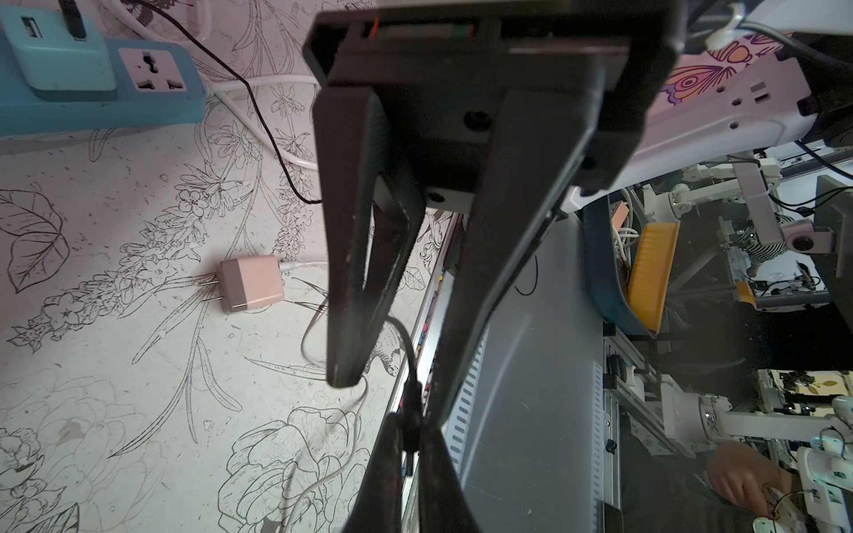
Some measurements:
1. what depth is the power strip seen at (161,95) at
[cm] Round it. Answer in JSON.
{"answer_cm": 24}
2. how much left or right till im lined up with the teal adapter seen at (66,65)
[cm] Round it. Answer in JSON. Use signs: + is left.
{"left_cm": 21}
3. Left of the end effector or right of it, where's the power strip seen at (161,95)? Answer in JSON.
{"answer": "left"}
